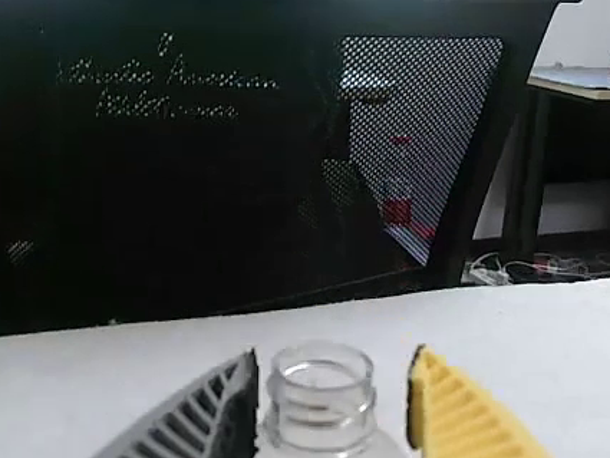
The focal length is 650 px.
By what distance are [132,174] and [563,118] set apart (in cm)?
183.4

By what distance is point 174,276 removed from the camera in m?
0.548

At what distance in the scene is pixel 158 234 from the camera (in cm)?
52.3

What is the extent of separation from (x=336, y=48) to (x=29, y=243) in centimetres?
28.5

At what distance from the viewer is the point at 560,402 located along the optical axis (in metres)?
0.303

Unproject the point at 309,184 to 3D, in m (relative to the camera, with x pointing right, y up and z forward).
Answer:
(0.004, 0.036, 0.527)

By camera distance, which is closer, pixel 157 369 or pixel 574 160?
pixel 157 369

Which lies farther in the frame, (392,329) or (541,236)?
(541,236)

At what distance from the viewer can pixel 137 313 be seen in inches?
22.03

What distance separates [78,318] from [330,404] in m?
0.486

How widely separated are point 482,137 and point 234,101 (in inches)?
8.21

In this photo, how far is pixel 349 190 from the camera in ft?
1.782

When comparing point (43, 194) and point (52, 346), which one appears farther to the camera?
point (43, 194)

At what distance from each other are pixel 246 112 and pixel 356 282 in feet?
0.694

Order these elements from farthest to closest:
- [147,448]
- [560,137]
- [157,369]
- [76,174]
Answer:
[560,137], [76,174], [157,369], [147,448]

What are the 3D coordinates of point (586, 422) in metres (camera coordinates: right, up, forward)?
(0.125, -0.086, 0.289)

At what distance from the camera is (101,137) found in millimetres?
463

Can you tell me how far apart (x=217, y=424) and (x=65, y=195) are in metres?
0.426

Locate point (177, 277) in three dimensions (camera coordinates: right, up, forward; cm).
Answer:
(-10.8, -4.1, 54.9)

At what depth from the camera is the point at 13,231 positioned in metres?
0.509

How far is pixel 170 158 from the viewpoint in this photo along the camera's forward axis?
0.483 m

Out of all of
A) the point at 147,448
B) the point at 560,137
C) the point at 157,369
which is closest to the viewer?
the point at 147,448

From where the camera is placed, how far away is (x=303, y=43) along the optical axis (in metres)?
0.433
